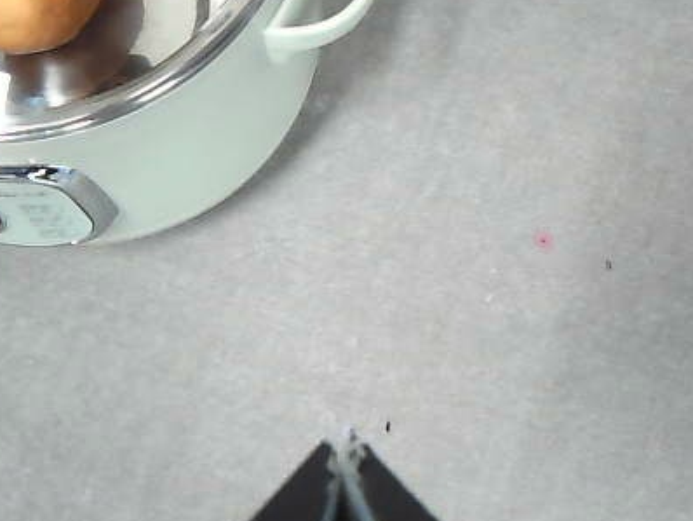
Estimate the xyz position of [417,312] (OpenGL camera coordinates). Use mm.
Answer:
(38, -28, -423)

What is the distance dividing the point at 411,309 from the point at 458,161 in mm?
91

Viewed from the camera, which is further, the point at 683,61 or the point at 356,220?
the point at 683,61

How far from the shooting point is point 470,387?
41.0cm

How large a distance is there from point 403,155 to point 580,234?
0.355 feet

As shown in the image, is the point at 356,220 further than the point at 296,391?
Yes

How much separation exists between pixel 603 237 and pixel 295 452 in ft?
0.67

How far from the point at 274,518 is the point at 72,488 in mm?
333

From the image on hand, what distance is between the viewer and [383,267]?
43.0 cm

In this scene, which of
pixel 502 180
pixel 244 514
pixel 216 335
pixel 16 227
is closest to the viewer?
pixel 16 227

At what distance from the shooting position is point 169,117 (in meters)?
0.32

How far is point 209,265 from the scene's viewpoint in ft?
1.41

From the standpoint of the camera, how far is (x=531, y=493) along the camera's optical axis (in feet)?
1.29

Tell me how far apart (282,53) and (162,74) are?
0.200 feet

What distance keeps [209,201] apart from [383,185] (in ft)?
0.33

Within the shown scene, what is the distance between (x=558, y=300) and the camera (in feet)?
1.39

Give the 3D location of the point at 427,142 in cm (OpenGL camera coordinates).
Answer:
(4.6, 6.7, -45.2)

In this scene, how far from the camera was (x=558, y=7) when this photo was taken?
47.9 cm

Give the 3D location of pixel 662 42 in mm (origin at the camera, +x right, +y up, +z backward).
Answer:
(186, 128, -472)

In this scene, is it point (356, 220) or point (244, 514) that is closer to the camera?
point (244, 514)

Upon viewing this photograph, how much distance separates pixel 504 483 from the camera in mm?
396

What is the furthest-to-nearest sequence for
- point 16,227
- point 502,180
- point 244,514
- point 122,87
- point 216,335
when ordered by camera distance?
point 502,180, point 216,335, point 244,514, point 16,227, point 122,87

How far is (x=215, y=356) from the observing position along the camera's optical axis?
0.41 m
